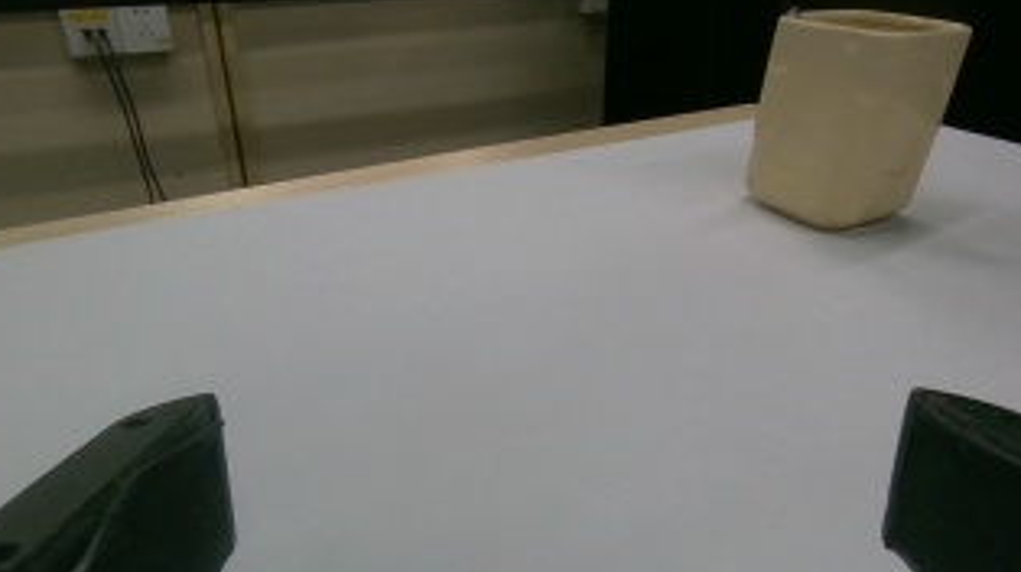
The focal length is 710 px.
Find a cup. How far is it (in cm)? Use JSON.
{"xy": [863, 66], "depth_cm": 36.5}
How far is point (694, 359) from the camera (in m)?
0.300
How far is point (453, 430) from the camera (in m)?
0.257
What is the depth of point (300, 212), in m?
0.425
